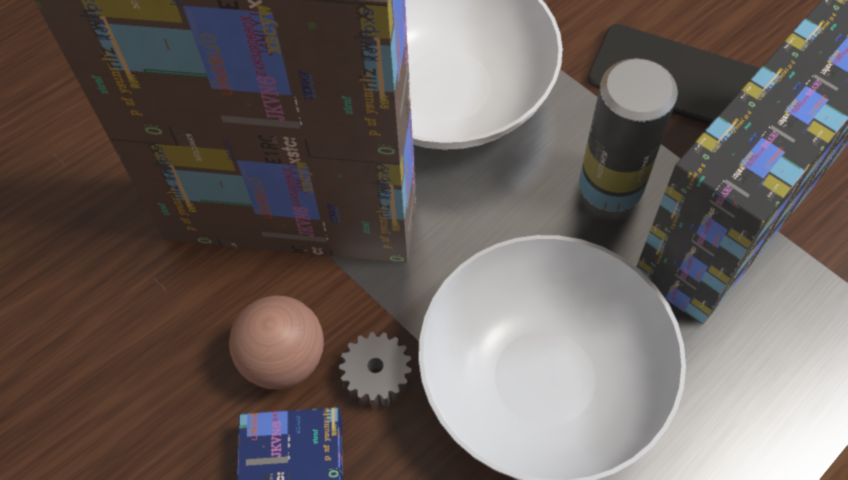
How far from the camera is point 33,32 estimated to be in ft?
2.908

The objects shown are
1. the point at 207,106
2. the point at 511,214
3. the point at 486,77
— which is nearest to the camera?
the point at 207,106

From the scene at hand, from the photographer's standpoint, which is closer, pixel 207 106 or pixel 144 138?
pixel 207 106

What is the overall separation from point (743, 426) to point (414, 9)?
1.440 ft

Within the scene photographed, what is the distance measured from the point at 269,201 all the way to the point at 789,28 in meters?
0.492

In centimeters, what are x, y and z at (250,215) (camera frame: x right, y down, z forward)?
(-12.8, -1.8, 72.8)

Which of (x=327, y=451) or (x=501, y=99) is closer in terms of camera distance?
(x=327, y=451)

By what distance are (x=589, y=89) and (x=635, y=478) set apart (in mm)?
335

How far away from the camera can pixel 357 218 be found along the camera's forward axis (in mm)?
713

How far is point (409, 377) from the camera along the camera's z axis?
2.338ft

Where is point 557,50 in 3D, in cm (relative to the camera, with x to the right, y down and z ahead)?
(10.8, -15.4, 79.8)

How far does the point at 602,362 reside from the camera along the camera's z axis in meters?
0.722

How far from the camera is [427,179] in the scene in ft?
2.639

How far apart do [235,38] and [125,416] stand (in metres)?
0.316

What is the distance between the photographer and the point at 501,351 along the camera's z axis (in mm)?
728

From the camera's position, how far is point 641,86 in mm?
679

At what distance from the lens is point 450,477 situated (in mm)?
690
